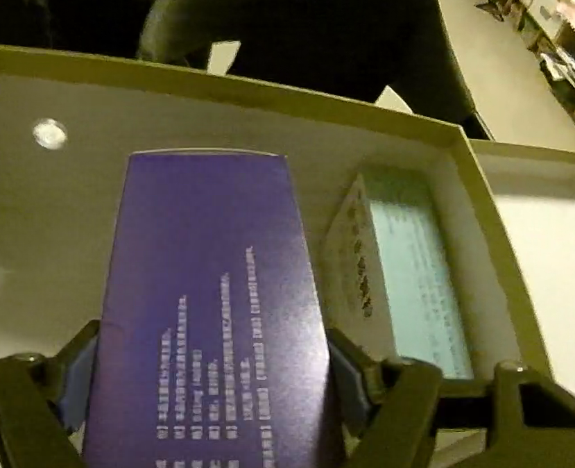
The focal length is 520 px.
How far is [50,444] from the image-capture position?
6.4 cm

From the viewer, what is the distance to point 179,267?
0.13 meters

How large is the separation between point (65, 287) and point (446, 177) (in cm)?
20.5

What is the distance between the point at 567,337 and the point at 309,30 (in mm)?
500

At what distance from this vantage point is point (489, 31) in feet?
9.03

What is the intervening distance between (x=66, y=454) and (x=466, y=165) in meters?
0.22

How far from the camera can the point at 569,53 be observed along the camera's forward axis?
240.8 centimetres

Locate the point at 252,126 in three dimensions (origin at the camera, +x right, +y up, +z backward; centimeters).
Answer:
(-1.5, 4.9, -23.1)

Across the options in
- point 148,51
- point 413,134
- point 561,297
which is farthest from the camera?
point 148,51

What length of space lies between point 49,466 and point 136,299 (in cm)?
6.5

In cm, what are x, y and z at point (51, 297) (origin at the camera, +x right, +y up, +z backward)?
(-12.1, -3.4, -24.8)

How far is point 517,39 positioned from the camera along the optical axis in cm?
282.1

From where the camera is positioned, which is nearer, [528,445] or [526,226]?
[528,445]

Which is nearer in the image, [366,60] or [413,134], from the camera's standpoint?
[413,134]

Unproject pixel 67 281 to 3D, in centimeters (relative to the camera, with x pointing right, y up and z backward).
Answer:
(-11.5, -2.6, -25.7)

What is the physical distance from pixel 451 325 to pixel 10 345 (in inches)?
8.17

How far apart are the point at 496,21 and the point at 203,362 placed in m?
3.42

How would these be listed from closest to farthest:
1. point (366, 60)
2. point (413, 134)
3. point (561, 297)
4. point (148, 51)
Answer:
point (413, 134) < point (561, 297) < point (148, 51) < point (366, 60)

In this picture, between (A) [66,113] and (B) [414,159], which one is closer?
(A) [66,113]

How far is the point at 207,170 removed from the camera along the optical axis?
0.16 m

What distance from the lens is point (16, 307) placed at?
0.24 metres

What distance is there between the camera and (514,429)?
0.233 feet

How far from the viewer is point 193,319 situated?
0.12 meters
